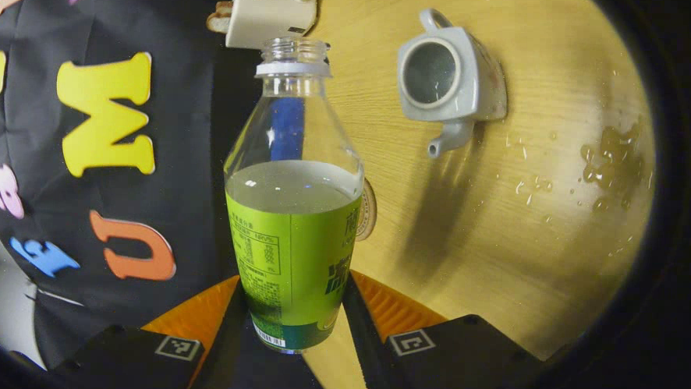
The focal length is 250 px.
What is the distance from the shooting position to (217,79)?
0.461m

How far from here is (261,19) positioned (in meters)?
0.269

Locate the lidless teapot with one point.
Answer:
[446, 80]

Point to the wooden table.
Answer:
(532, 263)

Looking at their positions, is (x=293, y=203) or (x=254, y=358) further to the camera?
(x=254, y=358)

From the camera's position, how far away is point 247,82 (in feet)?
1.646

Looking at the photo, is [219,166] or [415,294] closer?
[415,294]

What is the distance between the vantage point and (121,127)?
0.388m

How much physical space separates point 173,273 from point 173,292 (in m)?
0.111

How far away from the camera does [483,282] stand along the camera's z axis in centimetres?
18.4

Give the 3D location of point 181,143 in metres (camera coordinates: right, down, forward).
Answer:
(-0.390, -0.137, 0.484)

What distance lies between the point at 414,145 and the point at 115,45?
0.692 m

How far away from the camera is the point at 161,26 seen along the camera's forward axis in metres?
0.321

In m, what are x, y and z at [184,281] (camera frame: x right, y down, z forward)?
(-0.501, 0.342, 0.635)

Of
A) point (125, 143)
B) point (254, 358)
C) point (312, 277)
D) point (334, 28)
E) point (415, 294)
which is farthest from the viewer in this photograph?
point (254, 358)

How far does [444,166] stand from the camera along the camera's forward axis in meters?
0.222

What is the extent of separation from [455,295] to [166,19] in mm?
784

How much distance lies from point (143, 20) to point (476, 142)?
0.715 m

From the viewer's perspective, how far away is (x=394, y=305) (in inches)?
4.30
